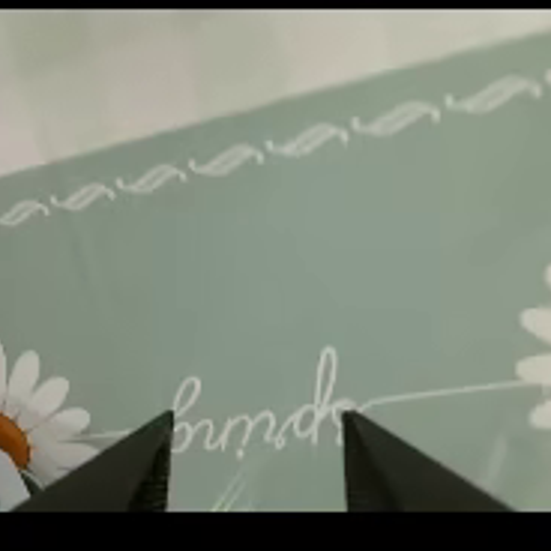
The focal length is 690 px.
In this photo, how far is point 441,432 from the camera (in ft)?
0.96

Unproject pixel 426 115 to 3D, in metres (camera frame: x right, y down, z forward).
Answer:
(0.059, -0.063, 0.273)

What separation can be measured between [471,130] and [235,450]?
0.18 meters

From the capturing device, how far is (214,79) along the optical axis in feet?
0.96

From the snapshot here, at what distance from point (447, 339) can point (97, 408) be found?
17.5 cm

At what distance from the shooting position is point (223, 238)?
0.30 m

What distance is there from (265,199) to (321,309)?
0.05 m

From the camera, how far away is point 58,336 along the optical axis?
1.113 ft

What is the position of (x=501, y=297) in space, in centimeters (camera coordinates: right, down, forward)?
(9.0, 0.9, 27.8)

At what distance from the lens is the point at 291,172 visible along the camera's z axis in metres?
0.29

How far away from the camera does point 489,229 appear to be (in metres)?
0.28

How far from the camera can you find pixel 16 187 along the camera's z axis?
32.8 centimetres

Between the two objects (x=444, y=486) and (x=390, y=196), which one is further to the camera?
(x=390, y=196)

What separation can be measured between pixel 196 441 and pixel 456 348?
13.0 cm

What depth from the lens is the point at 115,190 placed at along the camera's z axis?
314mm

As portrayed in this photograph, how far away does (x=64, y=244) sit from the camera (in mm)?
329

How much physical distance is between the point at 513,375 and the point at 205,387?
0.446 ft

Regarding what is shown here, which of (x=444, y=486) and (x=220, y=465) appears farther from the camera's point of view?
(x=220, y=465)

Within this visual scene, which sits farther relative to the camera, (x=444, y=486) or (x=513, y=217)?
(x=513, y=217)

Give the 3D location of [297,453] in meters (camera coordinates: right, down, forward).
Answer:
(0.010, 0.082, 0.314)

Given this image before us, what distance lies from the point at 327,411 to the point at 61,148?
0.17 m
